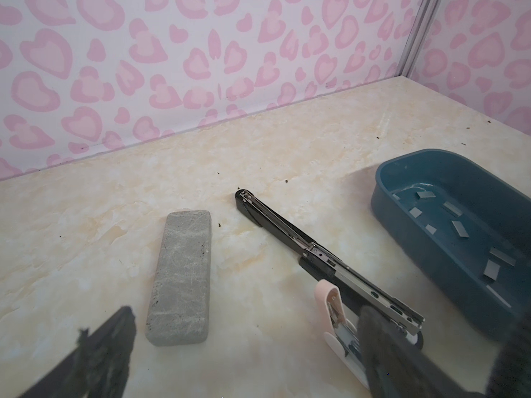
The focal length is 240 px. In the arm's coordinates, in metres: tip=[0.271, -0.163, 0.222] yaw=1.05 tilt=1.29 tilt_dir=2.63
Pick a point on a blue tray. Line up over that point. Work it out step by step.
Blue tray: at (392, 214)
Going straight down, the gripper lands: below the image
Gap right in the image ≈ 0.206 m
Gap up in the image ≈ 0.179 m
Image right, in the arm's axes = (cos(yaw), sin(yaw)) = (cos(1.05), sin(1.05)) = (0.498, 0.867)
Image up, in the arm's axes = (-sin(yaw), cos(yaw)) = (-0.867, 0.498)
Move = gap right × image right + gap up × image up = 0.206 × (0.498, 0.867) + 0.179 × (-0.867, 0.498) = (-0.053, 0.268) m
Target = tip + move = (0.271, -0.163) + (-0.053, 0.268) = (0.218, 0.105) m
Length of the move = √((-0.053)² + 0.268²) = 0.273 m
Already lined up (within 0.02 m)? 0.273 ≥ 0.02, so no
